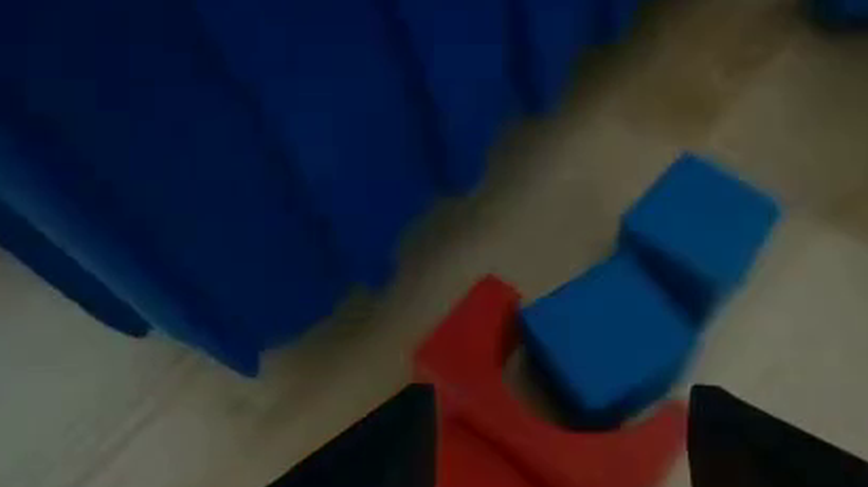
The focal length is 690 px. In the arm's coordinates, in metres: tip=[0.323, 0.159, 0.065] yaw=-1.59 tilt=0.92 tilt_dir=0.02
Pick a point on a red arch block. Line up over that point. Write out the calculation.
Red arch block: at (513, 449)
Going straight down, the gripper lands at: (566, 482)
Gap right in the image ≈ -0.011 m
Gap up in the image ≈ 0.007 m
Image right, in the arm's axes = (cos(yaw), sin(yaw)) = (cos(-1.59), sin(-1.59)) = (-0.019, -1.000)
Image up, in the arm's axes = (-sin(yaw), cos(yaw)) = (1.000, -0.019)
Move = gap right * image right + gap up * image up = -0.011 * (-0.019, -1.000) + 0.007 * (1.000, -0.019) = (0.007, 0.011) m
Goal = tip + move = (0.323, 0.159) + (0.007, 0.011) = (0.330, 0.170) m
Distance to move = sqrt(0.007^2 + 0.011^2) = 0.013 m
Lined up already (within 0.02 m)? 0.013 < 0.02, so yes
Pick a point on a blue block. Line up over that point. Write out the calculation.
Blue block: at (608, 344)
Going straight down, the gripper lands at: (566, 482)
Gap right in the image ≈ 0.010 m
Gap up in the image ≈ 0.029 m
Image right, in the arm's axes = (cos(yaw), sin(yaw)) = (cos(-1.59), sin(-1.59)) = (-0.019, -1.000)
Image up, in the arm's axes = (-sin(yaw), cos(yaw)) = (1.000, -0.019)
Move = gap right * image right + gap up * image up = 0.010 * (-0.019, -1.000) + 0.029 * (1.000, -0.019) = (0.029, -0.011) m
Goal = tip + move = (0.323, 0.159) + (0.029, -0.011) = (0.352, 0.148) m
Distance to move = sqrt(0.029^2 + (-0.011)^2) = 0.031 m
Lined up already (within 0.02 m)? 0.031 >= 0.02, so no
